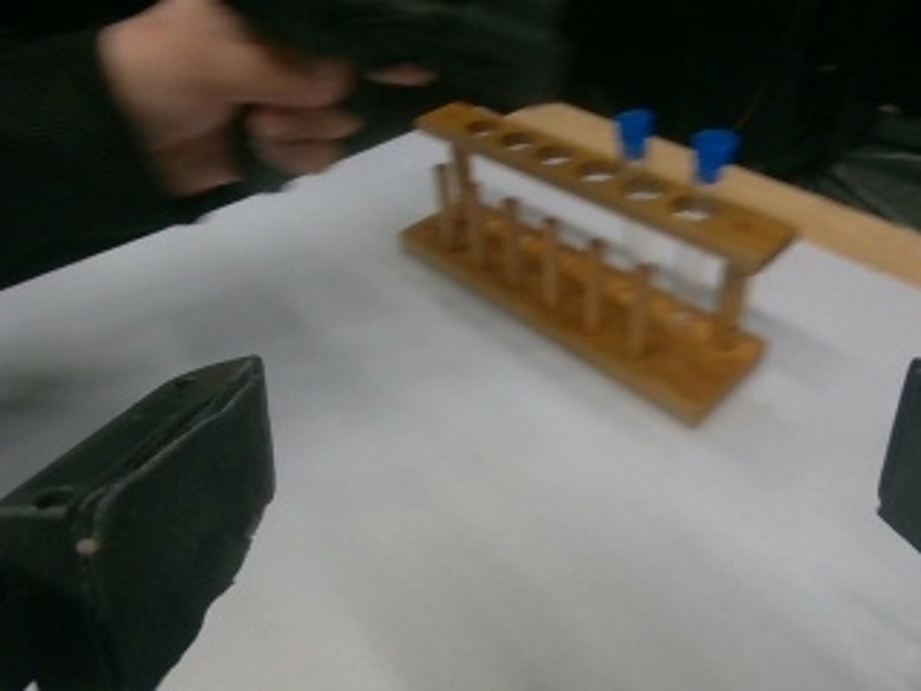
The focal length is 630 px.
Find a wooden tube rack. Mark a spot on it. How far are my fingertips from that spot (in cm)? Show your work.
Where the fingertips would meet: at (560, 393), depth ≈ 11.2 cm
Wooden tube rack: at (680, 352), depth ≈ 32.8 cm
Forward = object depth − fingertip depth = 32.8 − 11.2 = 21.6 cm
Right of the fingertips ≈ 8.1 cm
Down from the fingertips ≈ -0.5 cm
Straight-line distance = √(forward² + right² + down²) = √(21.6² + 8.1² + (-0.5)²) = 23.1 cm
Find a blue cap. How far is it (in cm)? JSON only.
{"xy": [718, 142], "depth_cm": 27.3}
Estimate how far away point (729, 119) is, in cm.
148.0
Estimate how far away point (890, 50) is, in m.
1.659
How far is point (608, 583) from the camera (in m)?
0.254
